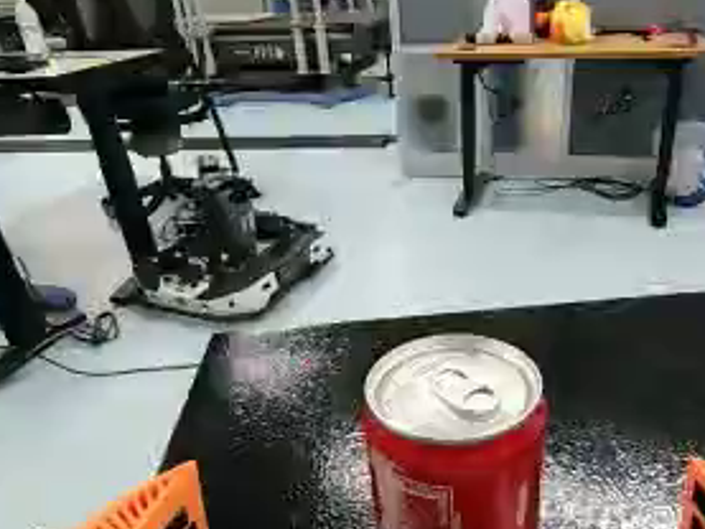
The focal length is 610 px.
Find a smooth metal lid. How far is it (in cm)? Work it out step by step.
Position in the image: (449, 387)
Opposite edges: (365, 389), (540, 389)
Span in the image = 540 - 365 = 175 px
Real span ~ 5.4 cm
Depth = focal length * real span / span in the image = 610 * 5.4 / 175 = 18.8 cm
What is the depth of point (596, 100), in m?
2.901
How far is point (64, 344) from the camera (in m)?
1.990
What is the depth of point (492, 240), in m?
2.612
